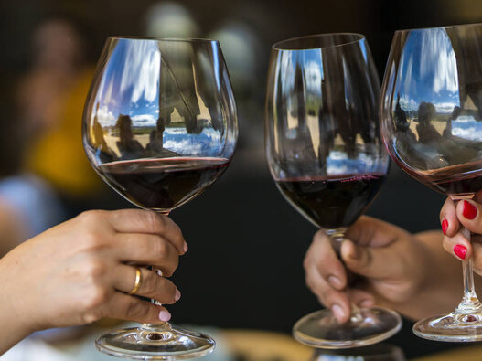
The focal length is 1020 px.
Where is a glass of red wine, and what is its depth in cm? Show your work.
Position in the image: (159, 147)
Endpoints: (154, 358), (162, 40)
Size in pixels = √((162 - 154)² + (358 - 40)²) = 318 px
True size ≈ 21.5 cm
Depth = focal length · true size / size in pixels = 1020 · 21.5 / 318 = 69.0 cm
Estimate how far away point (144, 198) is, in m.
0.72
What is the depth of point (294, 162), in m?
0.77
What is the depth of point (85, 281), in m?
0.68
